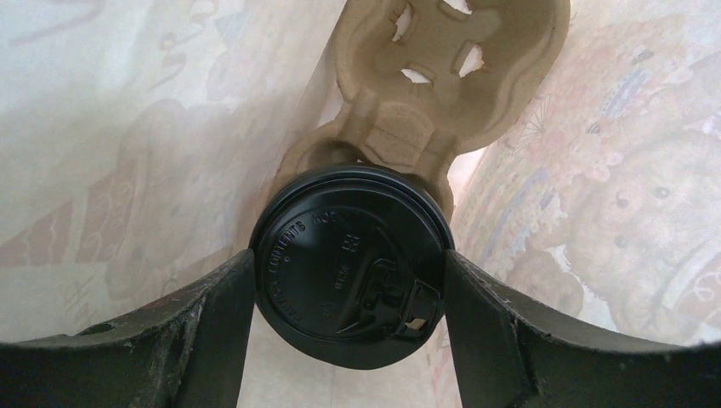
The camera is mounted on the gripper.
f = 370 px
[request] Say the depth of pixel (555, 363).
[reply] 64 millimetres
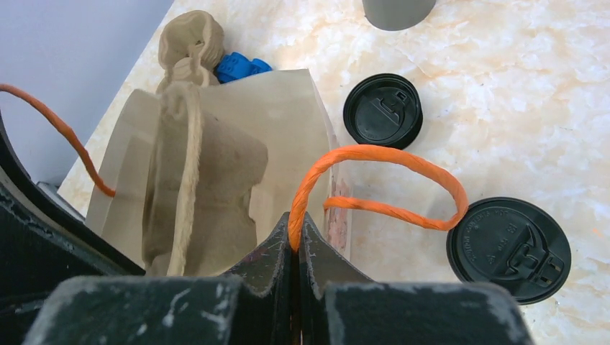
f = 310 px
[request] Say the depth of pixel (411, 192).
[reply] 390 millimetres
